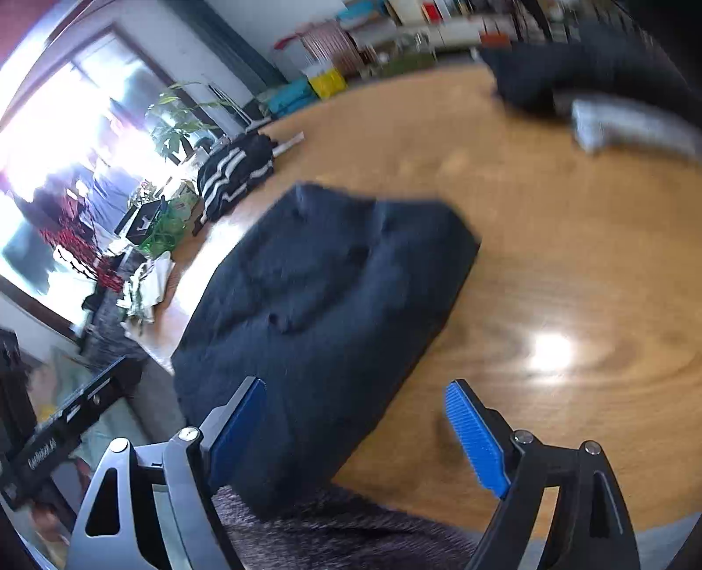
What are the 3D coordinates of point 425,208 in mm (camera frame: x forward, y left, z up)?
(182, -53, 71)

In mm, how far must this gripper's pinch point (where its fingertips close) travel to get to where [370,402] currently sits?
36

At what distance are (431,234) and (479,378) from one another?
0.096m

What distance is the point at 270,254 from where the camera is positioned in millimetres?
238

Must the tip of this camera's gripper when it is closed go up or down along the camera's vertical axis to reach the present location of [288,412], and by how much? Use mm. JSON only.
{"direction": "down", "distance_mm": 32}

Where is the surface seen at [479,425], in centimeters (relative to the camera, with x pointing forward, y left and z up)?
(7.8, -4.3, -4.0)

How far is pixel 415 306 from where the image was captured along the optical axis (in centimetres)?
15.7

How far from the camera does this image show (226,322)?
23.2 centimetres

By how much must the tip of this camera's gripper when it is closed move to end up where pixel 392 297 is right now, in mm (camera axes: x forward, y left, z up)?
(28, -22, 42)

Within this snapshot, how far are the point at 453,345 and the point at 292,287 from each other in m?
0.128

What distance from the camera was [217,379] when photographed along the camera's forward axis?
0.213m

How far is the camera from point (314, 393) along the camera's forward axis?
159 millimetres

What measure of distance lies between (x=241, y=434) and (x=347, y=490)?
11.4 centimetres

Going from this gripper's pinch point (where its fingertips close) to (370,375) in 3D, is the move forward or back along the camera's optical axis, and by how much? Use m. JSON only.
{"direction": "forward", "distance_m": 0.026}

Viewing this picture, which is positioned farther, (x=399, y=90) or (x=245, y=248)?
(x=399, y=90)

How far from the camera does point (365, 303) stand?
0.550 ft

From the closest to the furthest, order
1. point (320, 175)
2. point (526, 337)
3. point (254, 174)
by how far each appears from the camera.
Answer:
point (526, 337) < point (320, 175) < point (254, 174)

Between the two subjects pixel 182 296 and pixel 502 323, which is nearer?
pixel 502 323

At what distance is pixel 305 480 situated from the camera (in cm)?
15.0

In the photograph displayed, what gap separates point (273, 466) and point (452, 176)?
0.973 feet

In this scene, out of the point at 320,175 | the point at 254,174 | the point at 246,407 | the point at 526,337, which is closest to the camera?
the point at 246,407

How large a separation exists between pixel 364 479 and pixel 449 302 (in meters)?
0.131

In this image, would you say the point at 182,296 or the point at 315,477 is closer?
the point at 315,477

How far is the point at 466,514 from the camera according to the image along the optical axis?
0.379 ft

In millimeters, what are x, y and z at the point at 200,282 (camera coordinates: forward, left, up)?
(373, 238, 38)

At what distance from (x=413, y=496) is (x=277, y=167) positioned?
0.512 meters

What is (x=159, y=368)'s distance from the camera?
1.113 meters
